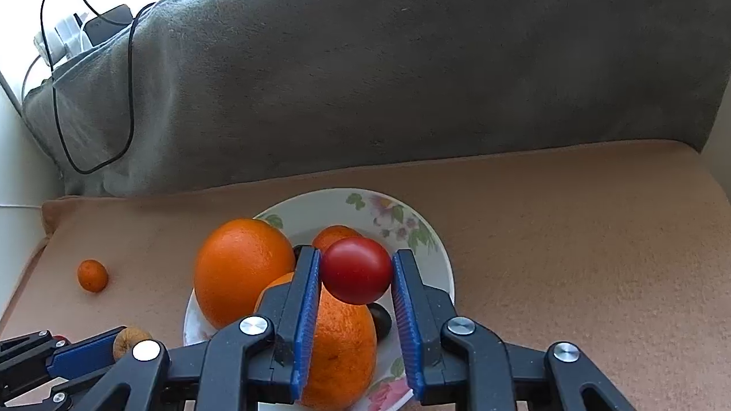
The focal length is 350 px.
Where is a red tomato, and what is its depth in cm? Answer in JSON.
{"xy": [357, 270], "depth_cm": 11.1}
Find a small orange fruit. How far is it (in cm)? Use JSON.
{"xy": [92, 275], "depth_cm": 28.8}
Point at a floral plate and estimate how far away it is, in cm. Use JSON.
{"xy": [421, 235], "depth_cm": 20.8}
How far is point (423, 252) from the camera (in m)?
0.201
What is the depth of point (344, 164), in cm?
29.3
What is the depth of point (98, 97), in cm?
27.8
